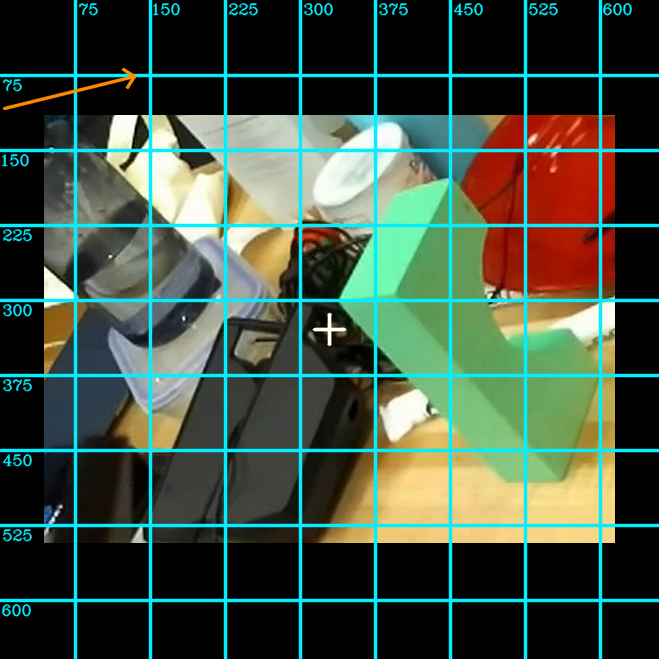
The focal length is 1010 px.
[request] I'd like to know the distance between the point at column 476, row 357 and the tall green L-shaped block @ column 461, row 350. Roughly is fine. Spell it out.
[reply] ten millimetres
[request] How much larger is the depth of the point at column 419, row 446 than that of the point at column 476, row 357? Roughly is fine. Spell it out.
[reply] one hundred thirty-eight millimetres
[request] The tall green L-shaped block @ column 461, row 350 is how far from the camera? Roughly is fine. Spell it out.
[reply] four hundred ninety-four millimetres
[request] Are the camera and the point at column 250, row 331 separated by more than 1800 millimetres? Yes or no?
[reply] no
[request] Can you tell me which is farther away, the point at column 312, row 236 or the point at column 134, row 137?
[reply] the point at column 134, row 137
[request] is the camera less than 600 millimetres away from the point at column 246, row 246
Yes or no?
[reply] no
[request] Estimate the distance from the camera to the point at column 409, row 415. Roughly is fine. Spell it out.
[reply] six hundred fifty-one millimetres
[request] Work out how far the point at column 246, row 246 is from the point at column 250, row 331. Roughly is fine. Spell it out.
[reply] two hundred sixty-eight millimetres
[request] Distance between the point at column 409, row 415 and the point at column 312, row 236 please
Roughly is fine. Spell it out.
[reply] one hundred seventy-eight millimetres
